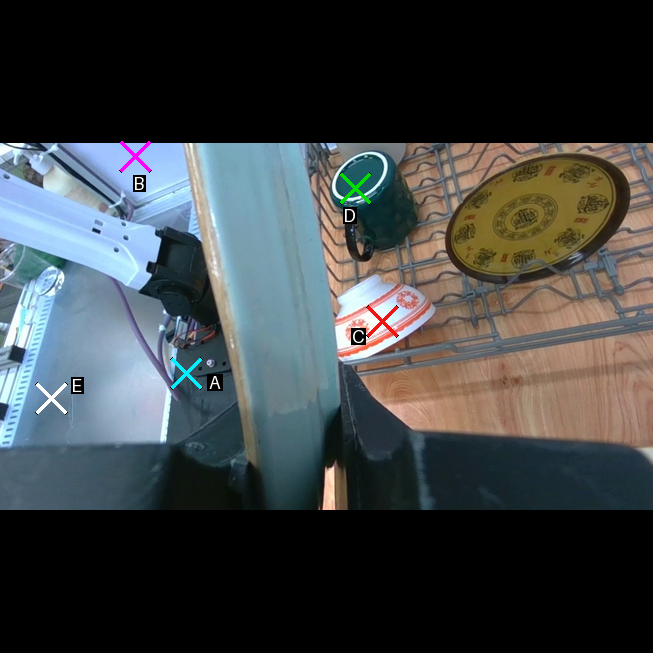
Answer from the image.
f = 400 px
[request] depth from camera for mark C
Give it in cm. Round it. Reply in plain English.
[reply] The range from the camera to mark C is 37 cm.
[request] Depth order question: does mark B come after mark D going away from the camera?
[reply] yep
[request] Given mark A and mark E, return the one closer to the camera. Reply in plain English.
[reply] Mark A and mark E differ in depth, and the closer of them is mark A.
